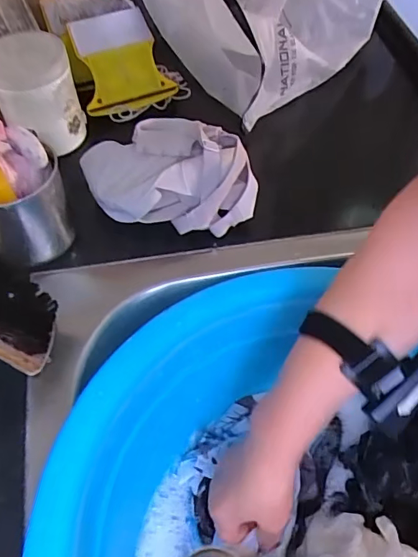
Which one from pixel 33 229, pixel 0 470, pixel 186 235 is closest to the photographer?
pixel 0 470

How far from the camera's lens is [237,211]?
18.31 inches

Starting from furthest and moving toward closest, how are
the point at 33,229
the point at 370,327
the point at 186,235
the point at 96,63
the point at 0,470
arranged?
the point at 96,63
the point at 186,235
the point at 33,229
the point at 0,470
the point at 370,327

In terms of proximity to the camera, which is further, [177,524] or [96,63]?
[96,63]

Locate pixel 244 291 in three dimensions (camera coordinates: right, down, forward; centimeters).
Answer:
(3.3, 1.3, 43.1)

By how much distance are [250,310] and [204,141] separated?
0.540 ft

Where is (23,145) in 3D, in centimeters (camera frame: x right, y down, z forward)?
(-14.9, -10.7, 38.7)

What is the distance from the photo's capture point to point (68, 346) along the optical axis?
0.434m

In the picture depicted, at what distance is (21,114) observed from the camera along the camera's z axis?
495mm

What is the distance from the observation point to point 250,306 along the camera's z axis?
43.5 cm

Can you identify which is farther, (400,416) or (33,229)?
(33,229)

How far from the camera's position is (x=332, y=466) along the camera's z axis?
1.531 ft

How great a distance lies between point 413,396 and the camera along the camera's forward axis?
35.3cm

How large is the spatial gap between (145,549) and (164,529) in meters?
0.025

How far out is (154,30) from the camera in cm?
57.3

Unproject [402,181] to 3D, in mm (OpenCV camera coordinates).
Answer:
(428, -214, 1040)

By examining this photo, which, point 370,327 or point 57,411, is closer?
point 370,327

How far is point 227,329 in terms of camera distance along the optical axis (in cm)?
44.1

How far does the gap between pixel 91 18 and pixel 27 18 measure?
7.0 centimetres

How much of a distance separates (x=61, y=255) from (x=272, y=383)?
0.261 meters

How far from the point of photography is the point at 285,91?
565 mm

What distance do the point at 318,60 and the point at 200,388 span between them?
0.404 meters

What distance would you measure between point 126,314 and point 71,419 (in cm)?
10.8
